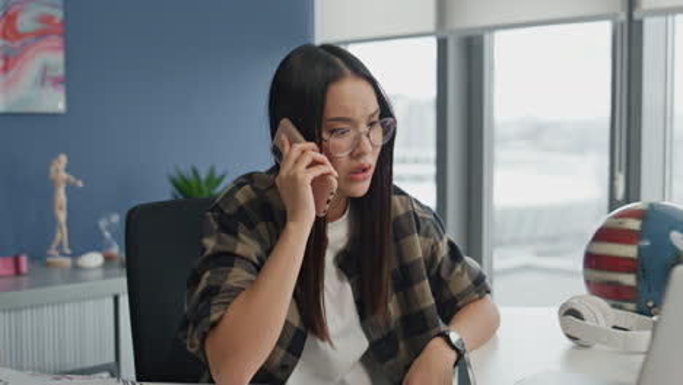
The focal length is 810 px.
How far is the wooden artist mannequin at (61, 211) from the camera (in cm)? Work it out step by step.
Edges: (65, 154), (63, 255)
True size across the line of sight ≈ 37.4 cm
Apparent size = √((65 − 63)² + (255 − 154)²) = 101 px
Distance from the camera = focal length × true size / apparent size = 810 × 37.4 / 101 = 299.9 cm
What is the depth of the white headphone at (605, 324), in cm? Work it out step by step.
Edges: (557, 311), (649, 341)
True size across the line of sight ≈ 18.1 cm
Apparent size = √((649 − 557)² + (341 − 311)²) = 97 px
Distance from the camera = focal length × true size / apparent size = 810 × 18.1 / 97 = 151.1 cm
